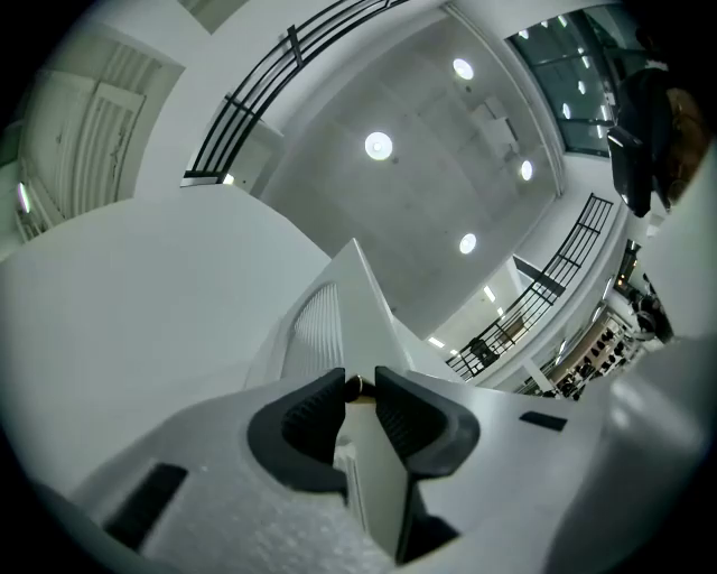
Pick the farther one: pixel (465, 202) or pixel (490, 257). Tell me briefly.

The more distant is pixel (490, 257).

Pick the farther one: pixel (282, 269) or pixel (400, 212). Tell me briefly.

The more distant is pixel (400, 212).

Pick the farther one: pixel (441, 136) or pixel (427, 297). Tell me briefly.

The more distant is pixel (427, 297).

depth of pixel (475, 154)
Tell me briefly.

The depth is 11.4 feet.

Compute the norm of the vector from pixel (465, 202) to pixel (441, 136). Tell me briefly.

Around 6.3 feet.

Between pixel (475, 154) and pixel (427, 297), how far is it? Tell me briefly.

~15.4 feet

